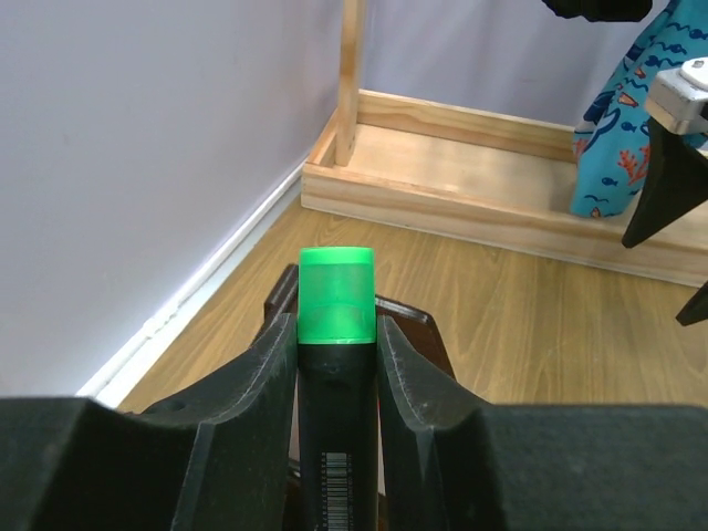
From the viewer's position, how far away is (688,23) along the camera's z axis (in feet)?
1.22

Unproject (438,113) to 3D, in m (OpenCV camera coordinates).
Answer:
(0.119, -0.229, 0.628)

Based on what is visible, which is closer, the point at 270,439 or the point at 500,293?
the point at 270,439

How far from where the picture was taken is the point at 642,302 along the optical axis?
0.45m

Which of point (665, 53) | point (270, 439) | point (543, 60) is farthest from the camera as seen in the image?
point (543, 60)

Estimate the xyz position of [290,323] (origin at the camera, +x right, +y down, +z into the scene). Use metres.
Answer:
(-0.021, 0.016, 0.134)

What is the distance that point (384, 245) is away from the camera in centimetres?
47.9

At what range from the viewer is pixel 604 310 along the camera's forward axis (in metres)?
0.44

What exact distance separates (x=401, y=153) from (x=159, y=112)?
361 millimetres

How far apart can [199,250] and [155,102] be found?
152 mm

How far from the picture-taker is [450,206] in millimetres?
468

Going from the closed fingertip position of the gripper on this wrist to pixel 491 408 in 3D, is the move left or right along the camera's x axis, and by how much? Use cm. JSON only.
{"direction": "right", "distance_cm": 1.7}

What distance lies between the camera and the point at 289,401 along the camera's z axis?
11.8cm

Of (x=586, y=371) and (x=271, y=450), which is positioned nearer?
(x=271, y=450)

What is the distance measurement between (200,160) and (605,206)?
0.41m

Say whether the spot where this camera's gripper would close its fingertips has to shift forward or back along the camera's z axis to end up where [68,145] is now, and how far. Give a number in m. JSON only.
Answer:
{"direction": "forward", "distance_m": 0.114}

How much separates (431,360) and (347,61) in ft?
1.21

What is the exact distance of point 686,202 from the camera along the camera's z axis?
1.187 ft

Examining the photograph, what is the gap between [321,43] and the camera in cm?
53.3

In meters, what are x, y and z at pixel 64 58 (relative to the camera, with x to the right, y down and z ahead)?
(-0.166, -0.121, 0.244)

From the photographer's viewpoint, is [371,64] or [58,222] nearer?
[58,222]

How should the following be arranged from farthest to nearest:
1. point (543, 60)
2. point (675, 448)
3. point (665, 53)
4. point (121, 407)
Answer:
point (543, 60) → point (665, 53) → point (121, 407) → point (675, 448)

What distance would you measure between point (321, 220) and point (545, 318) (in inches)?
10.25

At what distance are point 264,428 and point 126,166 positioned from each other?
28.8 centimetres

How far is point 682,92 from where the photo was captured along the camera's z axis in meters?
0.25

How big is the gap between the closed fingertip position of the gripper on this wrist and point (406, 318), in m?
0.10

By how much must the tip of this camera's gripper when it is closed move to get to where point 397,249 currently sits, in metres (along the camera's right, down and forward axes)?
(0.051, -0.042, 0.327)
